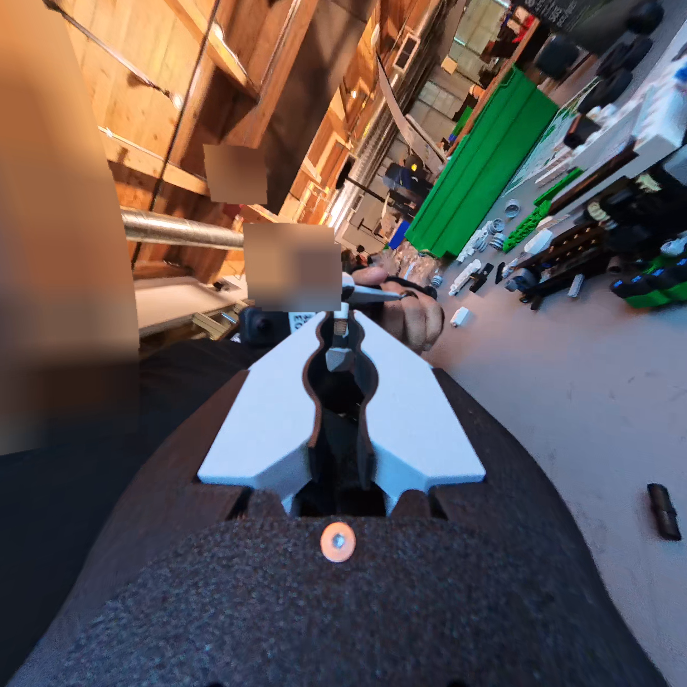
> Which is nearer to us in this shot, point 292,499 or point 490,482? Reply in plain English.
Point 490,482 sits closer.
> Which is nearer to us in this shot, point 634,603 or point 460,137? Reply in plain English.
Point 634,603 sits closer.
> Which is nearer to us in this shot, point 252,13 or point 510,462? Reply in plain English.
Point 510,462 sits closer.
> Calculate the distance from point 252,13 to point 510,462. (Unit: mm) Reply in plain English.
Best guess: 4837 mm.
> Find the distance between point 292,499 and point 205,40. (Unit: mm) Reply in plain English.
Around 3512 mm.
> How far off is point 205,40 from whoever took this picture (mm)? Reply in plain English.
Maybe 2348 mm.
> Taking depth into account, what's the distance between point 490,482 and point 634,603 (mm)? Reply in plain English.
87 mm
